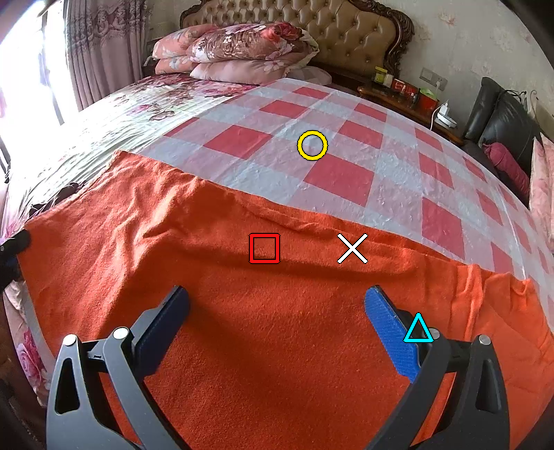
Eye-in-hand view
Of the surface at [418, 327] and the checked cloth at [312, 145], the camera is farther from the checked cloth at [312, 145].
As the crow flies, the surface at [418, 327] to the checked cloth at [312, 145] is 20.1 centimetres.
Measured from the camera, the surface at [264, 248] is 13.2 centimetres away.
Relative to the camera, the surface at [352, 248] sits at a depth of 13.6 centimetres.
